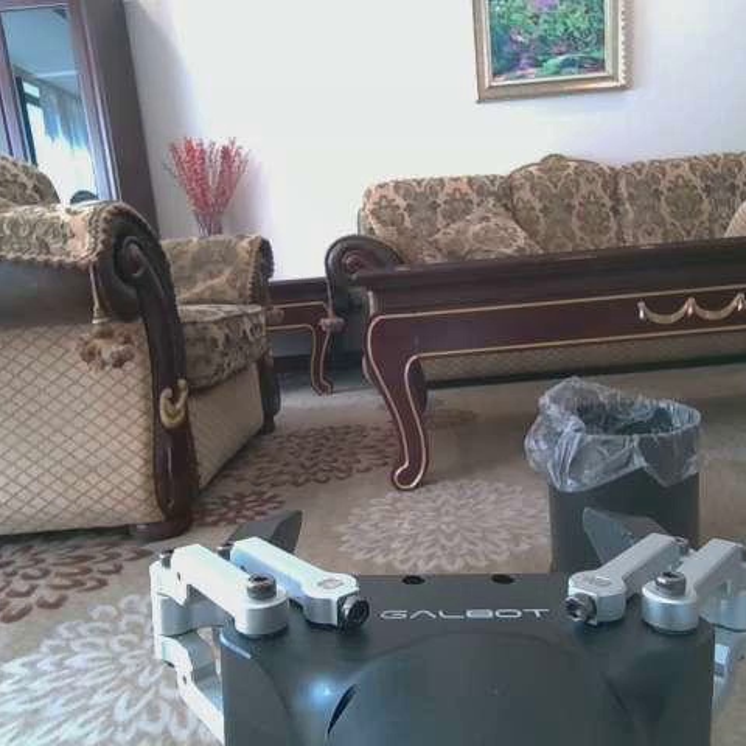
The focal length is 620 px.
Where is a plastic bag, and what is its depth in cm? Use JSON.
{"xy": [599, 420], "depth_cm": 99.4}
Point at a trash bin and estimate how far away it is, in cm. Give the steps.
Position in the image: (619, 451)
Edges: (548, 480), (698, 447)
Apparent size = sqrt((698 - 548)^2 + (480 - 447)^2) = 154 px
Physical size: about 20.8 cm
Distance = focal length * physical size / apparent size = 620 * 20.8 / 154 = 83.7 cm
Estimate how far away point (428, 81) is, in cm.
324.8
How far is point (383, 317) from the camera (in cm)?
135.1
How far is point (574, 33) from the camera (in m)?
3.19
